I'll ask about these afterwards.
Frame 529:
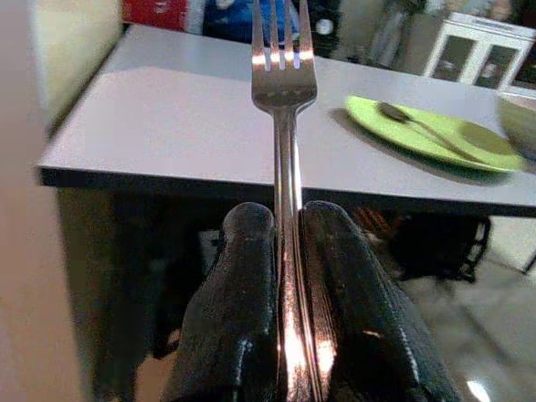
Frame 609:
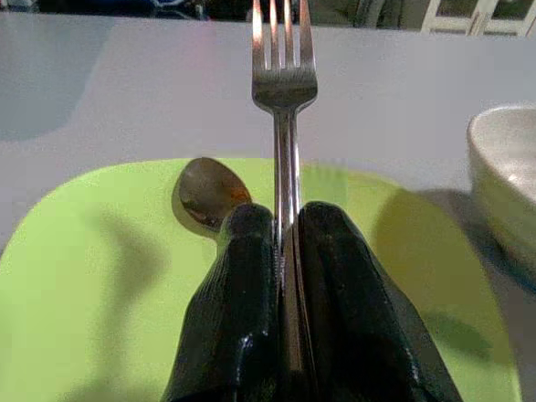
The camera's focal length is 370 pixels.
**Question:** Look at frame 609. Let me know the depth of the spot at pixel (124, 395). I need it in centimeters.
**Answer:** 13.0 cm

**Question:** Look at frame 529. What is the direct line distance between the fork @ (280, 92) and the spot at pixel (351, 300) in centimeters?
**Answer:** 8.8 cm

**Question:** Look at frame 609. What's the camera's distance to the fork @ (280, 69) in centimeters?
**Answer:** 13.7 cm

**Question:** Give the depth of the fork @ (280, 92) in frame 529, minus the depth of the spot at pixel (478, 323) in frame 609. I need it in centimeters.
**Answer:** -3.5 cm

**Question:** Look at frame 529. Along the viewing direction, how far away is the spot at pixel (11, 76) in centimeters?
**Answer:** 36.8 cm

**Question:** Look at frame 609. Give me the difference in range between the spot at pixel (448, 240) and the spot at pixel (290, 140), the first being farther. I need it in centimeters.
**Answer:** 7.9 cm

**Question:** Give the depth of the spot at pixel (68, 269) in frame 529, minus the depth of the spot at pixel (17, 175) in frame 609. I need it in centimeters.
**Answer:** 30.0 cm

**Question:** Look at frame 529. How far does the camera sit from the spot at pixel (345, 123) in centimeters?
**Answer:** 48.8 cm

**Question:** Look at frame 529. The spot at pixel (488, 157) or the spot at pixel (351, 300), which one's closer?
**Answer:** the spot at pixel (351, 300)

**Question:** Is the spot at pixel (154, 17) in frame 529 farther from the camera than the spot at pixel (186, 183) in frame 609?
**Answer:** yes

